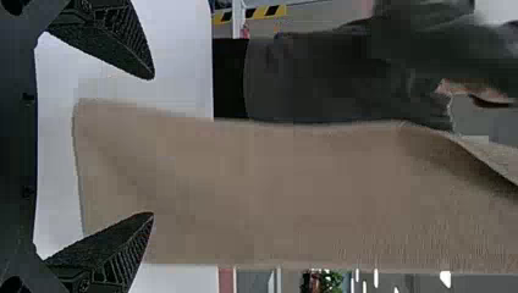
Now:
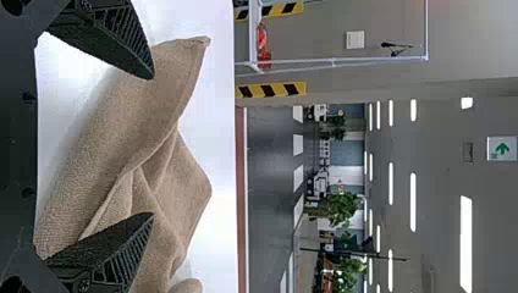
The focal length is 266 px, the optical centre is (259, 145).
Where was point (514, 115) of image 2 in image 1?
[487, 114]
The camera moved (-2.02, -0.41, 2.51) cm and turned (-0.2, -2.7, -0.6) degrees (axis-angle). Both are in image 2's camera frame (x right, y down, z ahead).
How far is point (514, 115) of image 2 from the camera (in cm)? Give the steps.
Match in image 1: (487, 114)
Lens distortion: small
With the camera's turn undone = (487, 114) rotated by (0.2, 2.7, 0.6) degrees = (510, 114)
Shift in x = 510 − 514 = -4 px, too small to triangulate
Depth ≈ 252.8 cm
